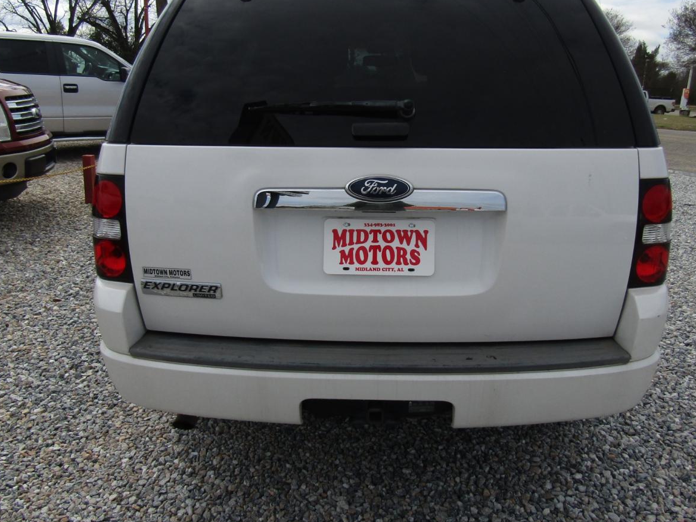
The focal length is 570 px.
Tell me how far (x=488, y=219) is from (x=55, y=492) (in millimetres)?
1962

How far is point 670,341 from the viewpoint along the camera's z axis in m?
3.65

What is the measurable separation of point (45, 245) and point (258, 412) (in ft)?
15.0

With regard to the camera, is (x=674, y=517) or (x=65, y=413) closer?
(x=674, y=517)

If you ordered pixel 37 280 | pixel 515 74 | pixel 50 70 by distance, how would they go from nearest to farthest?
pixel 515 74 → pixel 37 280 → pixel 50 70

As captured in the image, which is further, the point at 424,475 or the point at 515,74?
the point at 424,475

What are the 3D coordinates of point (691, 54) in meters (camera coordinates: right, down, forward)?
(19.93, -11.98, 32.05)

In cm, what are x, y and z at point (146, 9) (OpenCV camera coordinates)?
(-536, -668, 1508)

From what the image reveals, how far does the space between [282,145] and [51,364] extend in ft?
7.63

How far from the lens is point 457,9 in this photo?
1.88m

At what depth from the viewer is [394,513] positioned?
7.11 ft

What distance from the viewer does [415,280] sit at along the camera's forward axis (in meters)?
1.84

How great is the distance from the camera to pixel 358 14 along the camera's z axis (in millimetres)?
1898

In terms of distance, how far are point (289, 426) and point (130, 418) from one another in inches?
30.4

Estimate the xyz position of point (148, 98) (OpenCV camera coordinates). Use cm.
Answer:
(-66, -54, 188)

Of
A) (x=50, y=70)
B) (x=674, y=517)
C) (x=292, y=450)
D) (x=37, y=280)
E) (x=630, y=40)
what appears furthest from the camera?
(x=630, y=40)

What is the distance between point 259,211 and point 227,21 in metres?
0.67

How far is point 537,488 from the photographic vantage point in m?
2.30

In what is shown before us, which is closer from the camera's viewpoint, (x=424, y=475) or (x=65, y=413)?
(x=424, y=475)

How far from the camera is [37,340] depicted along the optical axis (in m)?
3.62

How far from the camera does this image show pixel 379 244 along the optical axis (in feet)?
5.99

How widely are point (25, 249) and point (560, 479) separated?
199 inches

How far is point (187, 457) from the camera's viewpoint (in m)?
2.50
